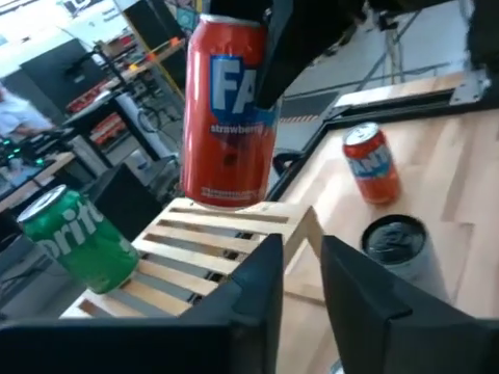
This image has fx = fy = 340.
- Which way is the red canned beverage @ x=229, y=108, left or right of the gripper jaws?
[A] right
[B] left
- [B]
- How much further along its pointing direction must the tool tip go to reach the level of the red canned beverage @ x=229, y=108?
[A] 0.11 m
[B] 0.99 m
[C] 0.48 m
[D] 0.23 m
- [A]
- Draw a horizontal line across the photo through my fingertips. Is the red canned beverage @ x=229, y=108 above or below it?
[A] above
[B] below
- [A]
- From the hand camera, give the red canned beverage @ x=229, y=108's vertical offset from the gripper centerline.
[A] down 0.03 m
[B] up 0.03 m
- [B]
